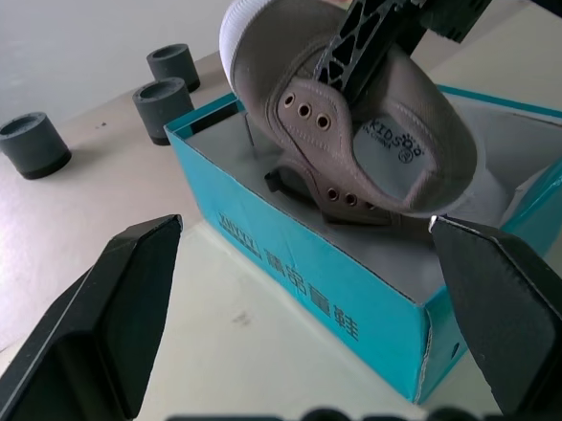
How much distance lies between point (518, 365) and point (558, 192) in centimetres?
12.2

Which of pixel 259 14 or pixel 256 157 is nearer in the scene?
pixel 259 14

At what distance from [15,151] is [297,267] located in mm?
322

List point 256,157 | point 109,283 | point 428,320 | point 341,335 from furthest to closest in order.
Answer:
point 256,157
point 341,335
point 428,320
point 109,283

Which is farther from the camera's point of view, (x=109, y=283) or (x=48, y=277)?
(x=48, y=277)

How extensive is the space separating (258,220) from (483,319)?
0.124 m

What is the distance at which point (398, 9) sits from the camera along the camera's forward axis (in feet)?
0.444

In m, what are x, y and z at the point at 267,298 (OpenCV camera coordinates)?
(-0.007, 0.049, 0.209)

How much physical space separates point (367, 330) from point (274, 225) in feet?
0.200

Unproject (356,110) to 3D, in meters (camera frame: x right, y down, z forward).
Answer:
(0.032, -0.042, 0.160)

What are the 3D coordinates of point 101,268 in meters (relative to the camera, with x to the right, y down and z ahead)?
(-0.033, 0.011, 0.068)

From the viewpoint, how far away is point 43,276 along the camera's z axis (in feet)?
0.829

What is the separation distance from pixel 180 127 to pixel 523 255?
0.698ft

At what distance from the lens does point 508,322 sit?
0.233ft

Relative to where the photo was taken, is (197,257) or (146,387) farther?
(197,257)

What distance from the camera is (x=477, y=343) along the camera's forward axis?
0.265 feet

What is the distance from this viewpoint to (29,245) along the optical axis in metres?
0.283

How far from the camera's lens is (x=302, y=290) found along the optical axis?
192mm

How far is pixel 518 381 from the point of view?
69 mm

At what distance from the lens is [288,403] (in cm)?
16.4

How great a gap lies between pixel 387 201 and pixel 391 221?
0.166ft

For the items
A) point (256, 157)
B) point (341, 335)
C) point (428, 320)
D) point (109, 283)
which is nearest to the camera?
point (109, 283)

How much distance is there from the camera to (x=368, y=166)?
161 millimetres
